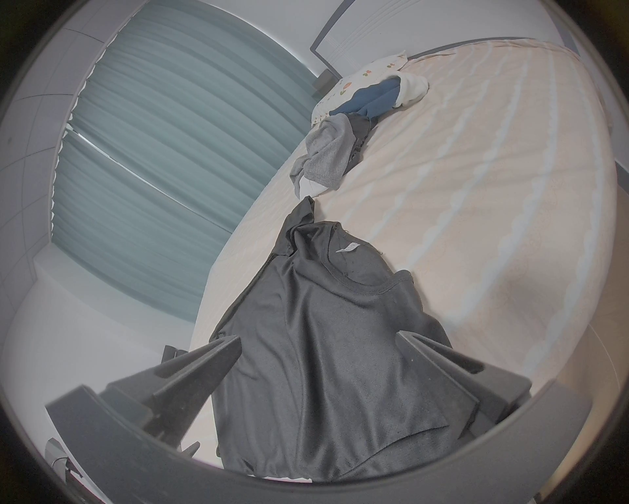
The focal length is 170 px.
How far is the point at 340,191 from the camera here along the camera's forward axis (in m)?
0.35

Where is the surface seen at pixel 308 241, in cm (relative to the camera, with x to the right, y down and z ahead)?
(-1.1, -2.1, 33.0)

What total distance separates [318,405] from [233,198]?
1685 millimetres

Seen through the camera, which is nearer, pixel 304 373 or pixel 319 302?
pixel 304 373

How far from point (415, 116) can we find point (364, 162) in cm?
16.9

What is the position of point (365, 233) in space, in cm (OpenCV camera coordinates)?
(7.7, -2.8, 24.7)

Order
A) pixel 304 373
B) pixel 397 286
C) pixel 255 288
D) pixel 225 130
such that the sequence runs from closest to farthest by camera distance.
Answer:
pixel 397 286, pixel 304 373, pixel 255 288, pixel 225 130

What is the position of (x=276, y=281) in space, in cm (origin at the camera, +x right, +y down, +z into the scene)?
(-8.1, 6.5, 36.4)

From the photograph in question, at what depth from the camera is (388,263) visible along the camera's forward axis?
7.68 inches

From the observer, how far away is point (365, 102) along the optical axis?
13.49 inches

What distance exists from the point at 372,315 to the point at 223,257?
117.4 centimetres

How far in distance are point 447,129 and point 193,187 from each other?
1776mm

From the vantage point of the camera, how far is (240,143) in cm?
126.0

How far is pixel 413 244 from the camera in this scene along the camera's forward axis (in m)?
0.18

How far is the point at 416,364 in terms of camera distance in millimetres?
68

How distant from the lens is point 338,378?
162 millimetres

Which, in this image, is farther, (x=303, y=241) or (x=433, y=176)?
(x=303, y=241)

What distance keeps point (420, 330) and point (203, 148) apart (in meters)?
1.77

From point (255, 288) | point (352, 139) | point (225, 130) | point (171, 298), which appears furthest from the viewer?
point (171, 298)

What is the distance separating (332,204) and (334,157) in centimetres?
10.4

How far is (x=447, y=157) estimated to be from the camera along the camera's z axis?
18.7 centimetres

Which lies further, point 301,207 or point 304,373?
point 301,207

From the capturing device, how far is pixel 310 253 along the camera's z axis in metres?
0.30
